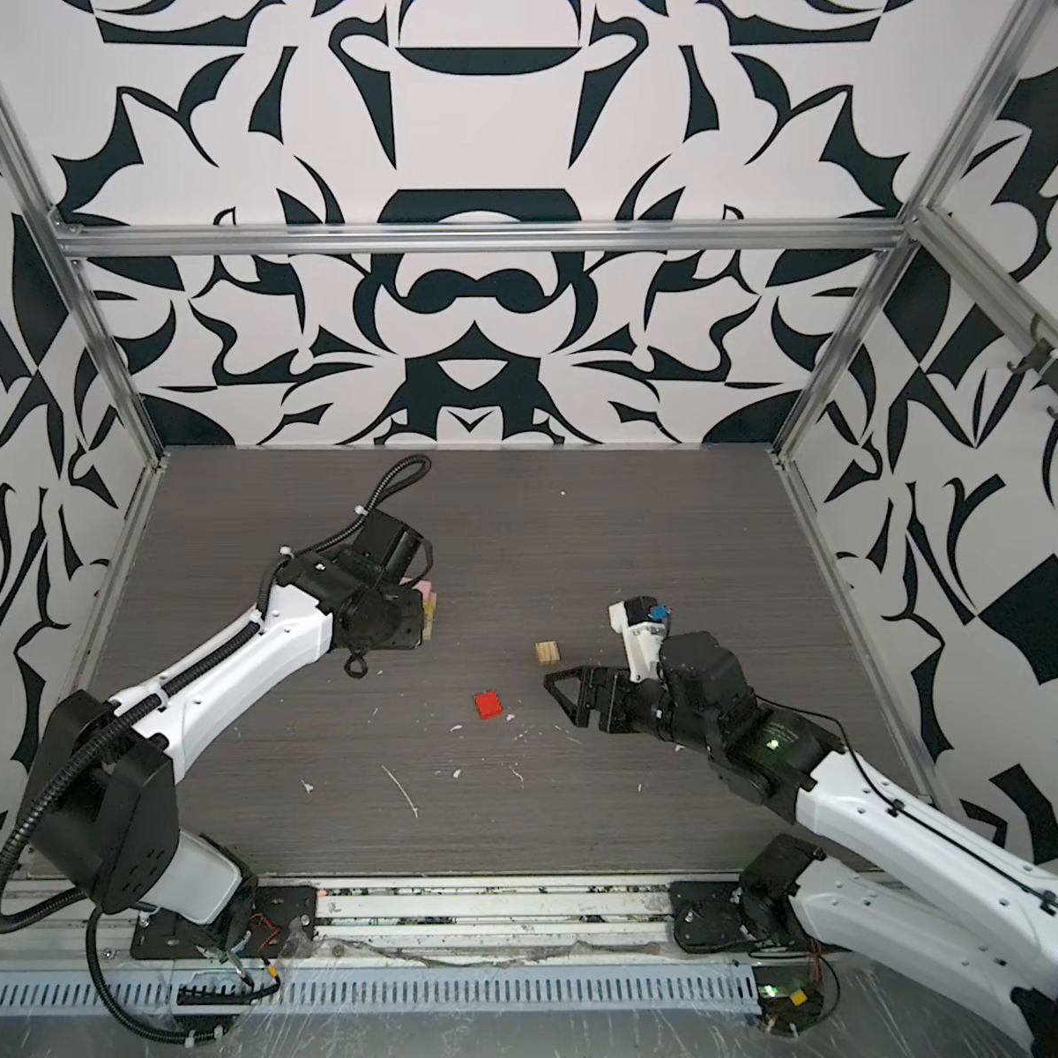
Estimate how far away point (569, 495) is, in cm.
118.8
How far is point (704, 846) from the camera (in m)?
0.811
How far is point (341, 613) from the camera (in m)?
0.583
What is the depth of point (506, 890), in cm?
78.6
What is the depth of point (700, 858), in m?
0.804
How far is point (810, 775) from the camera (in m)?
0.551
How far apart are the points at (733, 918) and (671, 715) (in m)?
0.284
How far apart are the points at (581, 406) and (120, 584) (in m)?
0.850
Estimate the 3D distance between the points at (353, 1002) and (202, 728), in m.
0.433
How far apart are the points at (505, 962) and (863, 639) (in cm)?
72.8
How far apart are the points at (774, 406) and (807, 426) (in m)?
0.072
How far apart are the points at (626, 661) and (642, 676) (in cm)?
2.2
